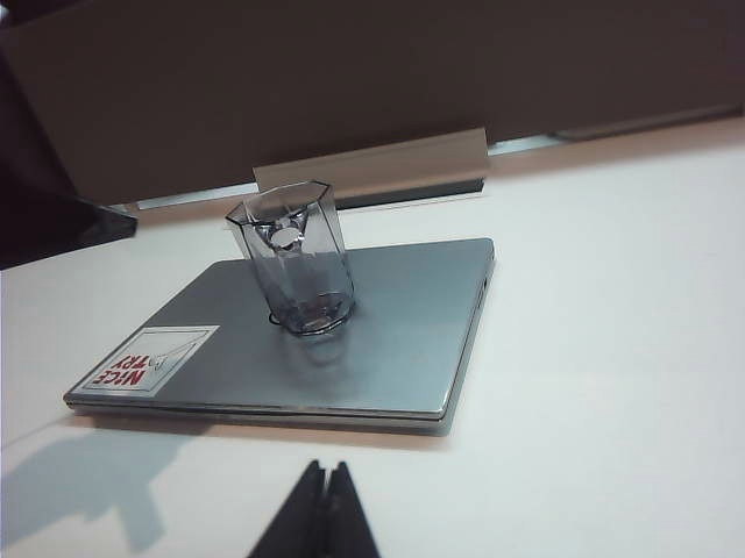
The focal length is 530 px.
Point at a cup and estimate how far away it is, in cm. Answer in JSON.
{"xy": [293, 260], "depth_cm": 38.2}
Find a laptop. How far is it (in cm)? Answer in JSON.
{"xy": [397, 338], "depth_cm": 38.5}
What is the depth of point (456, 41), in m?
0.678
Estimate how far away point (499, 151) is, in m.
0.771
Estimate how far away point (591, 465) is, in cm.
27.6
